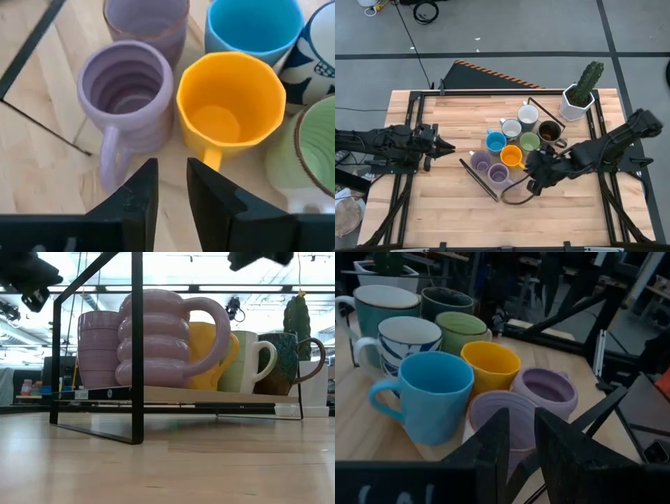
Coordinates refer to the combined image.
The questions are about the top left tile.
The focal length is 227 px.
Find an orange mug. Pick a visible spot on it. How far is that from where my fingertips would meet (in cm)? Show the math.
Where the fingertips would meet: pixel (176, 166), depth ≈ 10.9 cm
Orange mug: pixel (231, 105), depth ≈ 26.7 cm
Ahead = object depth - fingertip depth = 26.7 - 10.9 = 15.8 cm
Right of the fingertips ≈ 8.1 cm
Down from the fingertips ≈ -4.5 cm
Distance = √(ahead² + right² + down²) = √(15.8² + 8.1² + (-4.5)²) = 18.3 cm
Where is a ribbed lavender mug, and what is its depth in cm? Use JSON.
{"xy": [127, 94], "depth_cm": 26.3}
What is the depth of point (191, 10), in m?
0.411
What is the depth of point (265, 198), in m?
0.266
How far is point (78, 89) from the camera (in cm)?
20.1
